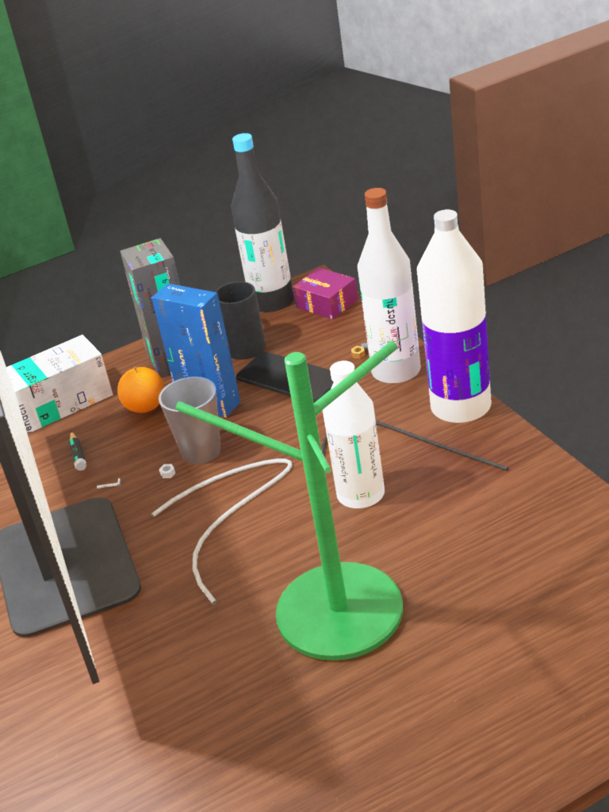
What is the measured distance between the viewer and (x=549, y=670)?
138.4cm

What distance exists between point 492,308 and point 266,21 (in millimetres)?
1893

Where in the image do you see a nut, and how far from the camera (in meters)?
(167,471), 1.753 meters

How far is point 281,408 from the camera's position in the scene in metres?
1.85

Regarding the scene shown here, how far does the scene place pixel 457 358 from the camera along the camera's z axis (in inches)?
66.87

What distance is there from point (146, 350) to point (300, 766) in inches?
34.21

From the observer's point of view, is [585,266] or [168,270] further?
[585,266]

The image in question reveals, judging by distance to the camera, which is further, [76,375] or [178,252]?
[178,252]

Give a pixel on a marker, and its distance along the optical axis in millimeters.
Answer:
[77, 453], 1806 millimeters

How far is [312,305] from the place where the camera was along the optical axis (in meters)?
2.04

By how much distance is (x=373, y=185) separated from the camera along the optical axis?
429.5 cm

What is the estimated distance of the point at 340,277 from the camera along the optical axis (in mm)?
2052

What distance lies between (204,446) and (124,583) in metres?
0.26

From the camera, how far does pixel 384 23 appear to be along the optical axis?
4905 mm

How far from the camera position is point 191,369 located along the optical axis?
182.8cm

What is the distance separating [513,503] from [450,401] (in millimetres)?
202

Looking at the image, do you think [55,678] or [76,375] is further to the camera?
[76,375]

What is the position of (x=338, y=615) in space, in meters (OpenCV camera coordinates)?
(0.040, 0.252, 1.477)

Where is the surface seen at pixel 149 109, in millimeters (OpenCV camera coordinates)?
(-579, -1105, 4596)
